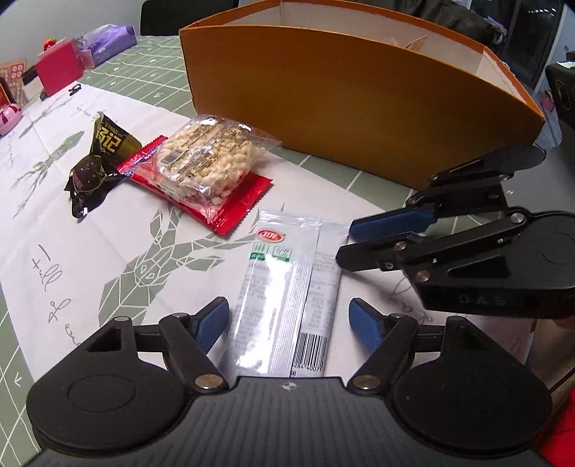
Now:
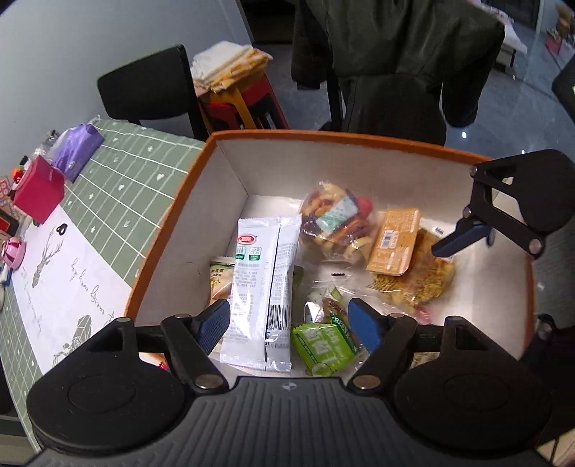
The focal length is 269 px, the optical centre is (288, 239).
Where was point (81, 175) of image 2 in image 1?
[107, 62]
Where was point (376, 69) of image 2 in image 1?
hidden
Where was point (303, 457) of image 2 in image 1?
on the gripper
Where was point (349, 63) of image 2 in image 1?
hidden
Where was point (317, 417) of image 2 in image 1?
on the gripper
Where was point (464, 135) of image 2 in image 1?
hidden
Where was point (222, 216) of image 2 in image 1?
hidden
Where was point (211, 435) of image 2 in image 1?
on the gripper
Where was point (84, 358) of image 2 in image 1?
on the gripper
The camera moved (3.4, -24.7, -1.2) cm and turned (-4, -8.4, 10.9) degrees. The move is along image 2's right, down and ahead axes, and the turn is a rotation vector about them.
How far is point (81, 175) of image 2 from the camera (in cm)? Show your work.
In image 1: (107, 62)
Lens distortion: too large to triangulate
Depth ~ 52.3 cm
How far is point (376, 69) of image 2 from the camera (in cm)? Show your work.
In image 1: hidden, so can't triangulate
Depth ~ 45.2 cm
